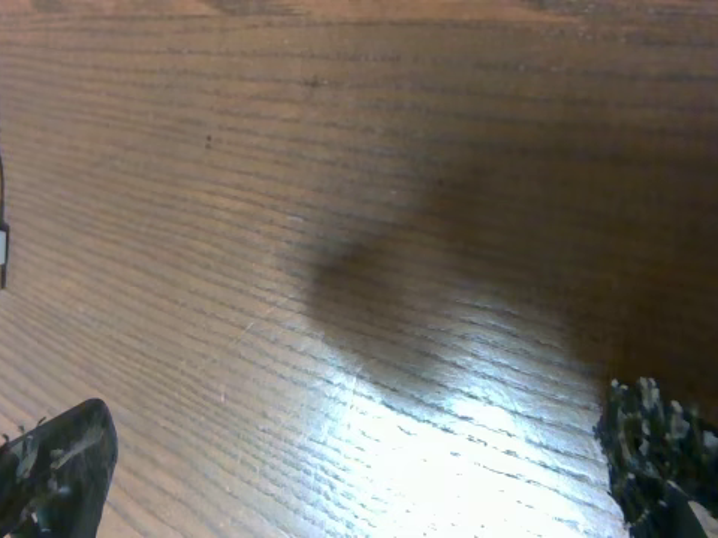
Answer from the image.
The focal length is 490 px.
What's the z-distance of point (482, 392) from the camera? Reply in plain English. -> The distance between the camera and point (482, 392) comes out to 11.4 cm.
the depth at point (425, 313)? Reply in plain English. -> The depth of point (425, 313) is 11.8 cm.
How far apart are point (615, 353) and point (482, 392) in real space, point to point? Reply in plain English. -> In the real scene, point (615, 353) and point (482, 392) are separated by 3.0 cm, point to point.
Now find how far point (275, 328) is from point (521, 411). Reply in plain English. -> The distance from point (521, 411) to point (275, 328) is 6.8 cm.
Point (521, 411) — depth? Reply in plain English. -> In this image, the depth of point (521, 411) is roughly 11.0 cm.
In this photo, does point (275, 328) lie less than 20 cm from the point the shot was taken from? -> yep
